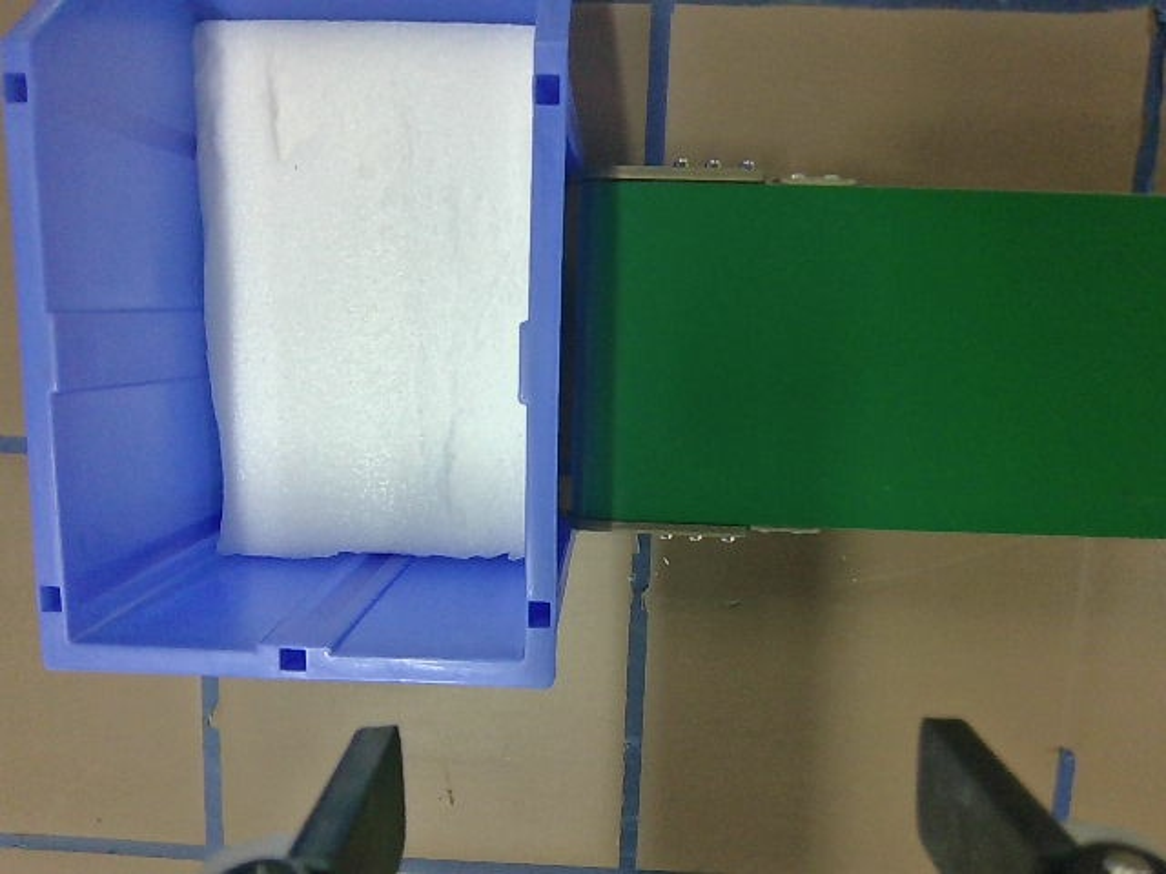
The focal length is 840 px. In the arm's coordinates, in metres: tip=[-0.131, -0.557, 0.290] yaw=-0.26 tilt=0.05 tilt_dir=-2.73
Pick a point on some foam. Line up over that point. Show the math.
Foam: at (367, 146)
Going straight down, the gripper lands at: (635, 504)
Gap right in the image: about -0.126 m
Gap up in the image: about 0.162 m
Image right, in the arm's axes = (cos(yaw), sin(yaw)) = (cos(-0.26), sin(-0.26)) = (0.966, -0.257)
Image up, in the arm's axes = (-sin(yaw), cos(yaw)) = (0.257, 0.966)
Move = gap right * image right + gap up * image up = -0.126 * (0.966, -0.257) + 0.162 * (0.257, 0.966) = (-0.080, 0.189) m
Target = tip + move = (-0.131, -0.557) + (-0.080, 0.189) = (-0.211, -0.368) m
Distance to move = sqrt((-0.080)^2 + 0.189^2) = 0.205 m
Lined up to begin with (within 0.02 m)? 0.205 >= 0.02, so no
